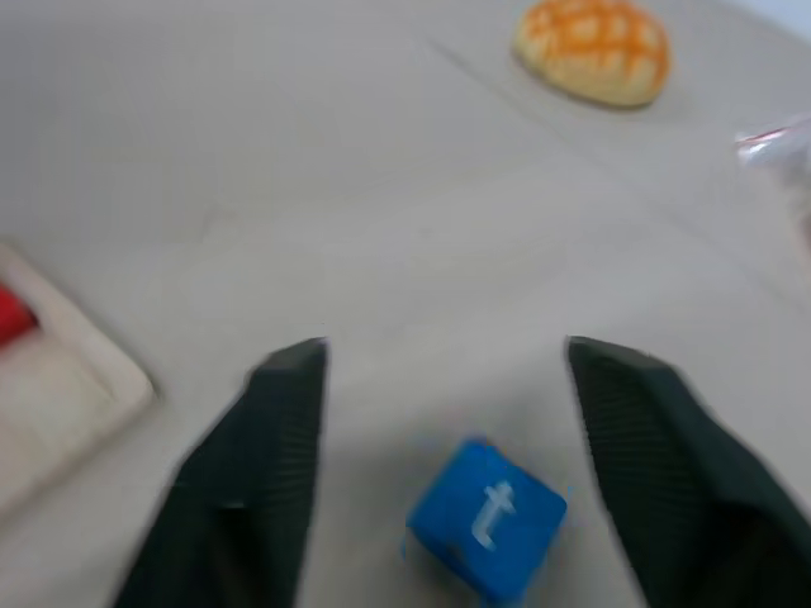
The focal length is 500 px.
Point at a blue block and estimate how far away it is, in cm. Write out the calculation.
Position in the image: (485, 518)
Endpoints: (435, 482), (541, 562)
Span in the image = sqrt((541 - 435)^2 + (562 - 482)^2) = 133 px
Actual span ≈ 2.9 cm
Depth = focal length * actual span / span in the image = 500 * 2.9 / 133 = 10.9 cm
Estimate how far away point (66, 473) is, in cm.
11.3
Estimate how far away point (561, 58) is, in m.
0.258
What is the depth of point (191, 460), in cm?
6.6
